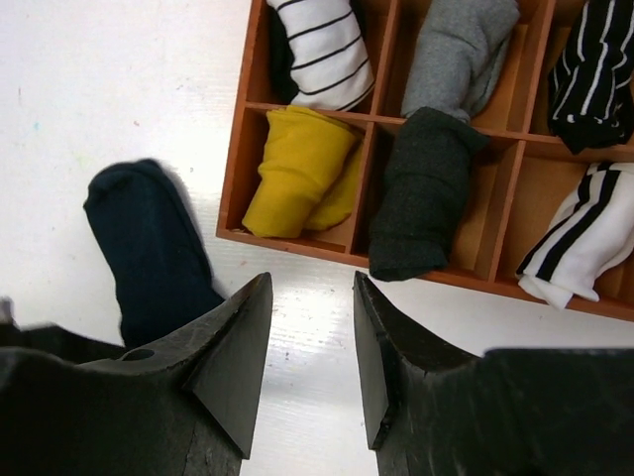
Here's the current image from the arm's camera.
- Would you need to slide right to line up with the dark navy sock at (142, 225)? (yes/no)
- no
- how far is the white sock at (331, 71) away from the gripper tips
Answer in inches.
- about 5.9 in
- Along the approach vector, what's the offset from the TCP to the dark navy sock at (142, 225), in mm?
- about 121 mm
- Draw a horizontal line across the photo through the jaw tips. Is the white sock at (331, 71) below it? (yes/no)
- no
